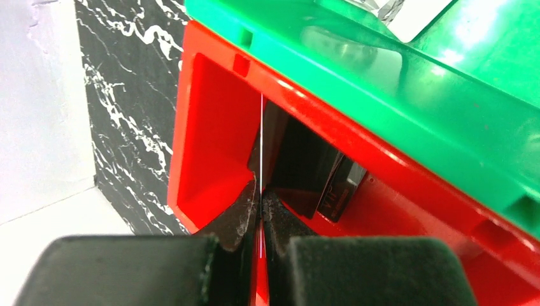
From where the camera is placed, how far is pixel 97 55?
1.170 feet

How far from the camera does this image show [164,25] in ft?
0.802

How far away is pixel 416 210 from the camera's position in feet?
0.509

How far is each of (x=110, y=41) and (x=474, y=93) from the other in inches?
14.09

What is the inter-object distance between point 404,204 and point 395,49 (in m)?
0.088

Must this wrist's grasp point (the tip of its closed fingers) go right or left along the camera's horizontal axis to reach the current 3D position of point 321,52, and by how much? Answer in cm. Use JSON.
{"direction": "right", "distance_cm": 1.9}

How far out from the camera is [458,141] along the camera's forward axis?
64 mm

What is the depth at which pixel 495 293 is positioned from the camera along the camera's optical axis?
112 millimetres

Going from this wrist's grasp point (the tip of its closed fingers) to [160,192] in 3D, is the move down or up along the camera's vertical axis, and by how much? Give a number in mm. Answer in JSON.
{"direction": "down", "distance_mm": 33}

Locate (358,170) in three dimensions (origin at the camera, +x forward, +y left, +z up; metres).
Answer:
(0.160, -0.054, -0.009)

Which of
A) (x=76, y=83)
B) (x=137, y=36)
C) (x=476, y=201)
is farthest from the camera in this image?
(x=76, y=83)

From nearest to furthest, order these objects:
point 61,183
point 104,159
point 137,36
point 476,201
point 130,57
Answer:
point 476,201 < point 137,36 < point 130,57 < point 104,159 < point 61,183

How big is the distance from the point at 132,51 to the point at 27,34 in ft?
0.596

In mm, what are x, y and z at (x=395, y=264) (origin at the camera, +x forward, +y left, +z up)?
(32, -15, -13)

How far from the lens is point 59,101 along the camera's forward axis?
436 millimetres

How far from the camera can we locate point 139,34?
276 millimetres

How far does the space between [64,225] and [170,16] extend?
0.491 m

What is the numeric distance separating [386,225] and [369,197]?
2.0 centimetres

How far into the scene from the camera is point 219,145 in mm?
165

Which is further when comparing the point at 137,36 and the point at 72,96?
the point at 72,96

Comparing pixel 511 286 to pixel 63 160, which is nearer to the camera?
pixel 511 286

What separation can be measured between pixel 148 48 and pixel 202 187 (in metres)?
0.175

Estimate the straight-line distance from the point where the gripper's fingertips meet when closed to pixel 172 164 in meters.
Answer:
0.053

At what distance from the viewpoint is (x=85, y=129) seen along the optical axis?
0.486 m

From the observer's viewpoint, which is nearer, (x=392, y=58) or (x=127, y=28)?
(x=392, y=58)

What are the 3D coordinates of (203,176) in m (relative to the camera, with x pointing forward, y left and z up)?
(0.173, 0.039, -0.013)

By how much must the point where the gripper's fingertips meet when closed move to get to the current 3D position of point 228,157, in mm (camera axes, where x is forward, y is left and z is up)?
(32, 21, 17)
